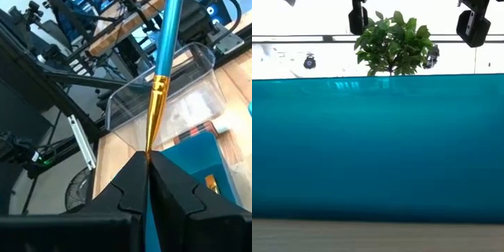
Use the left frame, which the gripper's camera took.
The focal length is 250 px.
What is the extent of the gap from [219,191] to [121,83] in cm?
35.5

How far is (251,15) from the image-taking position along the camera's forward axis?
2.135 ft

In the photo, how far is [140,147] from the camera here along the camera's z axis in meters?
0.55

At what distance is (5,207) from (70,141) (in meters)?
2.12

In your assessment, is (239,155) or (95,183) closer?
(239,155)

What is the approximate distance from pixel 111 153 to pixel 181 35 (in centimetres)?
32.1

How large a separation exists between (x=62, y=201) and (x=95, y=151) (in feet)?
5.11

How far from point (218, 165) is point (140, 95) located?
11.29 inches

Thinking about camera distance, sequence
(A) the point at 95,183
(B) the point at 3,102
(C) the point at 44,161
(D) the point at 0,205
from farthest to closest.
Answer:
(B) the point at 3,102
(D) the point at 0,205
(C) the point at 44,161
(A) the point at 95,183

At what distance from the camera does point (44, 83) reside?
2.004 feet

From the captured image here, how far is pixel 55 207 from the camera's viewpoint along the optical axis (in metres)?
2.09

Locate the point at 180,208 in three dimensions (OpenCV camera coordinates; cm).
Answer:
(1.4, 2.1, 6.4)

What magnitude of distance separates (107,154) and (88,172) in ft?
0.22

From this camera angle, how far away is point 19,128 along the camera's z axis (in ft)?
10.19

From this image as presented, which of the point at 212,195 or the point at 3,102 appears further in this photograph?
the point at 3,102

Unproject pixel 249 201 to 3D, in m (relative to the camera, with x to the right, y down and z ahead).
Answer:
(0.167, 0.102, 0.337)

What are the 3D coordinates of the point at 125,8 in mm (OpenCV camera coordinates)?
(-7, -771, 1620)

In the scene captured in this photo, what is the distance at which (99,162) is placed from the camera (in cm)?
63.3

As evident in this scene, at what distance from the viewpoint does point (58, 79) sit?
60.8cm

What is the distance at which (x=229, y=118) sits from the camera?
1.520 feet

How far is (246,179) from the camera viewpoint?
14.22 inches

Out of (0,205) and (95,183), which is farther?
(0,205)

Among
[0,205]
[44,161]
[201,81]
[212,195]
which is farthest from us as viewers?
[0,205]
